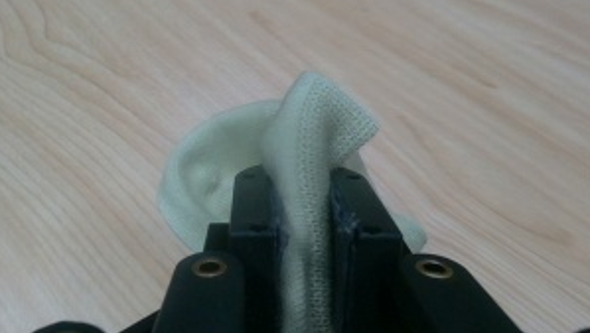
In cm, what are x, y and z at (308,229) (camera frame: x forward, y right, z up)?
(8.6, 0.3, -1.3)

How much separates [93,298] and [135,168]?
0.07m

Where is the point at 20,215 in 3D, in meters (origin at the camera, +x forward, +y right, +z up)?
(0.192, -0.131, -0.023)

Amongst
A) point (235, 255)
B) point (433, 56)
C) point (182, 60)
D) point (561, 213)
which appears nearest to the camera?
point (235, 255)

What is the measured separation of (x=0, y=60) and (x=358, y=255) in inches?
10.28

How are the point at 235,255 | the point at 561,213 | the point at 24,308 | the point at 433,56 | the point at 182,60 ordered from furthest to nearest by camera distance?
the point at 433,56 → the point at 182,60 → the point at 561,213 → the point at 24,308 → the point at 235,255

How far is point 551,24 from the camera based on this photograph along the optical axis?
11.78 inches

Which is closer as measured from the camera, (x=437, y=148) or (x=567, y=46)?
(x=437, y=148)

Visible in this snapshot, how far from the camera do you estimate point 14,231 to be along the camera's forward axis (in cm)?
18.8

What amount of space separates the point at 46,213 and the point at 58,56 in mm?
106

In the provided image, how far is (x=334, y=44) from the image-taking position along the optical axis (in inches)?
10.69

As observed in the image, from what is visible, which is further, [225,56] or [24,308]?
[225,56]

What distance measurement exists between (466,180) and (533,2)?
0.16m

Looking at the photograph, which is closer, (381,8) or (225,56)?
(225,56)

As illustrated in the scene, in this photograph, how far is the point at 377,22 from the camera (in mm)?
286

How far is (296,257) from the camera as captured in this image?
84 millimetres

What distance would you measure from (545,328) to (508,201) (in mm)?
61

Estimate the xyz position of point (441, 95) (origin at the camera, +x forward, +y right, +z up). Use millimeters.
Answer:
(257, 83, 41)

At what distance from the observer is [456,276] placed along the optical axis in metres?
0.07

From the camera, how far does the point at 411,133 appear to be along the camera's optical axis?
241mm

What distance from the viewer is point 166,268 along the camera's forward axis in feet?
0.61

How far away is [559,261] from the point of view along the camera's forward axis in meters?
0.21

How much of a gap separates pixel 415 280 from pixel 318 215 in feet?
0.08
